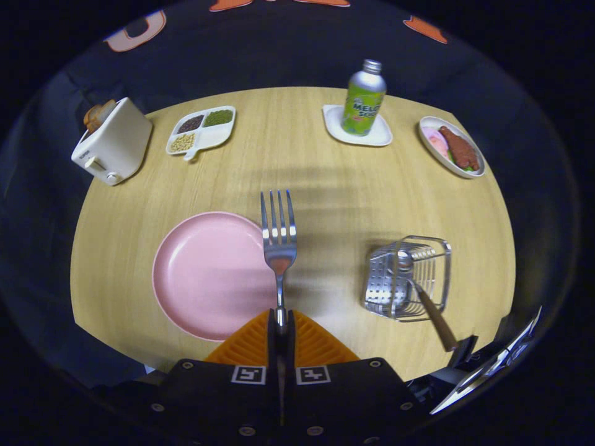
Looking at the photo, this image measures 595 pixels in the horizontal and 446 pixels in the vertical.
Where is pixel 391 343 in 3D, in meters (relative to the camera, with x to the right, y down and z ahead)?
(0.150, 0.208, 0.234)

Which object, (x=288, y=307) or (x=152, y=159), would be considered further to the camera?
(x=152, y=159)

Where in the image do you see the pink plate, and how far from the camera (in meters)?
(208, 276), 0.269 meters

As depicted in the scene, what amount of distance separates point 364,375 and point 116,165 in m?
0.483

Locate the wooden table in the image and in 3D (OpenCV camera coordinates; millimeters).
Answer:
[313,173], at (29, -97, 334)

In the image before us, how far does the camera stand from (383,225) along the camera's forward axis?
0.301 metres

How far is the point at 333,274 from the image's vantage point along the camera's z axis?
277mm

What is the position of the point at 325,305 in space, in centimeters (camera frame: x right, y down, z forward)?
(4.0, 13.1, 26.1)

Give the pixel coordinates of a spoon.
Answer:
(426, 297)

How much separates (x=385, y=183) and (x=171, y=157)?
43.0cm

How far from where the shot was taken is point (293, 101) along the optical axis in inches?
15.93

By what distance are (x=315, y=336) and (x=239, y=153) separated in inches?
14.18

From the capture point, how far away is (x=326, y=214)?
309mm

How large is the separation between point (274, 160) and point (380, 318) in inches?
13.51

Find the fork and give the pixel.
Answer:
(277, 239)

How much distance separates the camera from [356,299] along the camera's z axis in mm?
263

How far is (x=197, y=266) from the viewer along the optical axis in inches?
10.76

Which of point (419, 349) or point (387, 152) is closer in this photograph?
point (419, 349)

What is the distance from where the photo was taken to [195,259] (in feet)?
0.906

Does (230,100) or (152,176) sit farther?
(230,100)

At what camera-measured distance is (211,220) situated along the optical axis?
286mm
